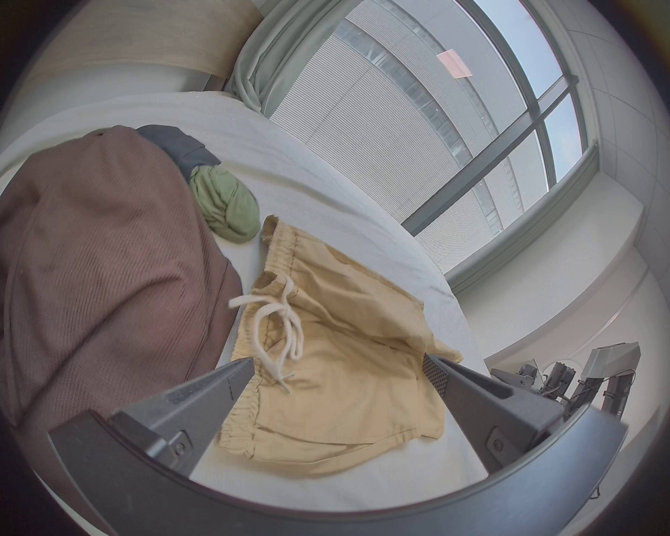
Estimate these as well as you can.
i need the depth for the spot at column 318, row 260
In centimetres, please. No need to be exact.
approx. 21 centimetres
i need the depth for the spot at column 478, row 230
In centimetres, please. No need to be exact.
approx. 141 centimetres
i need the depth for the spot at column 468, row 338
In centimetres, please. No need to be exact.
approx. 75 centimetres
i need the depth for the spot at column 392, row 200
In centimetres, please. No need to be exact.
approx. 132 centimetres
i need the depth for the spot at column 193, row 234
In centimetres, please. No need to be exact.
approx. 15 centimetres
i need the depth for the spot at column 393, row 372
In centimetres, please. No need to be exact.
approx. 26 centimetres
